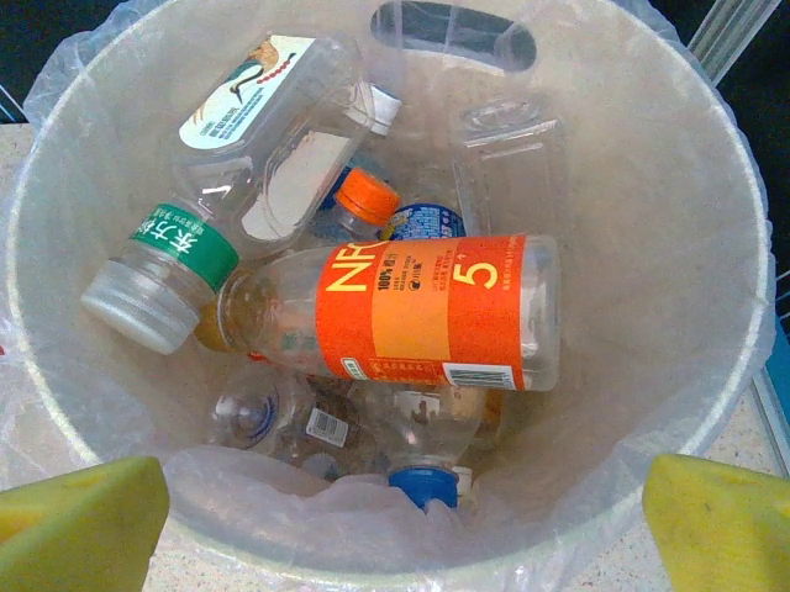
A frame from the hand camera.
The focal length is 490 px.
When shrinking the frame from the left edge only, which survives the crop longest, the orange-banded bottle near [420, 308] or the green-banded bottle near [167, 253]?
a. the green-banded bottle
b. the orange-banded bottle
b.
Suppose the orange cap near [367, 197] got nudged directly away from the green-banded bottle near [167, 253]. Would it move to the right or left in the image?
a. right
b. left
a.
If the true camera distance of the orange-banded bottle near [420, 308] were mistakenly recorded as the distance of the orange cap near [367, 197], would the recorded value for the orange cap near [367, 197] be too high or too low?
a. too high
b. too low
b.
